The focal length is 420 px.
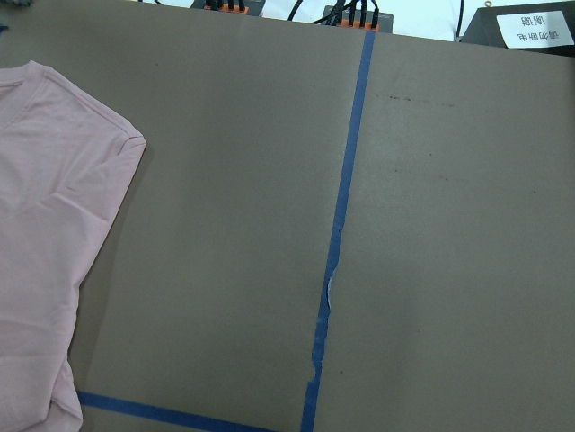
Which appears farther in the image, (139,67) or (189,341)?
(139,67)

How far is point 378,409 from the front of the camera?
33.2 cm

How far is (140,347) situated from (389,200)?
255mm

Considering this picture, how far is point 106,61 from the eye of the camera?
1.447ft

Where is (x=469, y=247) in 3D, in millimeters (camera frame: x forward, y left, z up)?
(372, -162, -29)

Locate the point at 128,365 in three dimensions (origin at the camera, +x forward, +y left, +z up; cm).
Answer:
(34.6, 13.3, -12.6)

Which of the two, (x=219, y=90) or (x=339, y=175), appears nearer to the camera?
(x=339, y=175)

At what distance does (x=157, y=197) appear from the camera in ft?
1.288

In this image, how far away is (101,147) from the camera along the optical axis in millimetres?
408

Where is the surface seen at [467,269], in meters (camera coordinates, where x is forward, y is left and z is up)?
(0.365, -0.157, -0.048)

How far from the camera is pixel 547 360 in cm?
34.1

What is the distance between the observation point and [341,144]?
0.406 m

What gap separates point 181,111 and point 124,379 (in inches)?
10.02

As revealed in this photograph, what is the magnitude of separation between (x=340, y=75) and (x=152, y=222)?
0.239 m

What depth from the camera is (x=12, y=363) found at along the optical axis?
0.346m

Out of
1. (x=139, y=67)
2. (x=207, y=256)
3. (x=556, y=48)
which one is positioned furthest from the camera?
(x=556, y=48)

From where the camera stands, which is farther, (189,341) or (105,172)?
(105,172)

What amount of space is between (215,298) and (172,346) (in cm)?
5.2

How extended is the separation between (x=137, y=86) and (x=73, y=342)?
25.5 cm

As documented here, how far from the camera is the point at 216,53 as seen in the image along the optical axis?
441 millimetres

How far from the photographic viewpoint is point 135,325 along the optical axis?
356mm

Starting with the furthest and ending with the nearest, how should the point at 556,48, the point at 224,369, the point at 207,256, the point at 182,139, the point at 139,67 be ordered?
the point at 556,48
the point at 139,67
the point at 182,139
the point at 207,256
the point at 224,369

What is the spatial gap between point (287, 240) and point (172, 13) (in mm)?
288
